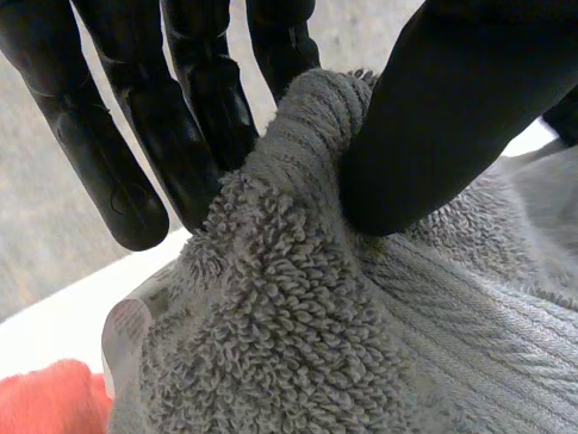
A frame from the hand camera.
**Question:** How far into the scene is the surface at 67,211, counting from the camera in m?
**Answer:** 0.639

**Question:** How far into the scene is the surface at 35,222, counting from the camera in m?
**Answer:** 0.627

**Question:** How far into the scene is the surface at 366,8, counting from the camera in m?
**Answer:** 0.713

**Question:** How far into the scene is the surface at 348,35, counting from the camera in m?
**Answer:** 0.713

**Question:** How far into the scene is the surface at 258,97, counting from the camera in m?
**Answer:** 0.698

